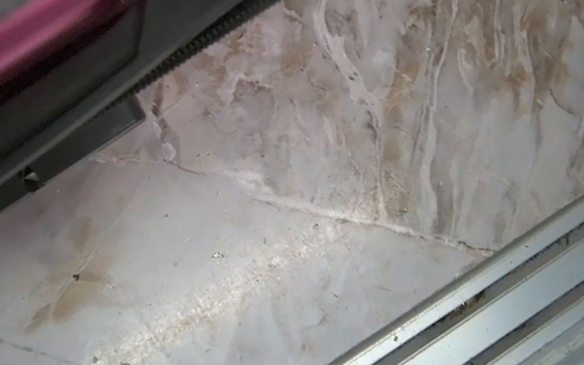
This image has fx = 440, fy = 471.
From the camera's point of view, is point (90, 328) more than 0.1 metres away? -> yes
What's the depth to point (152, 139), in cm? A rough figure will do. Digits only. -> 21
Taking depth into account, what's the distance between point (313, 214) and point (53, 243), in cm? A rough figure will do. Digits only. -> 13
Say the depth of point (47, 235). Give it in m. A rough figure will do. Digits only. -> 0.20
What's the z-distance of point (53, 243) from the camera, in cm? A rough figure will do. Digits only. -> 20
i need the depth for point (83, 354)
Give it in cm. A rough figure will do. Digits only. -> 21
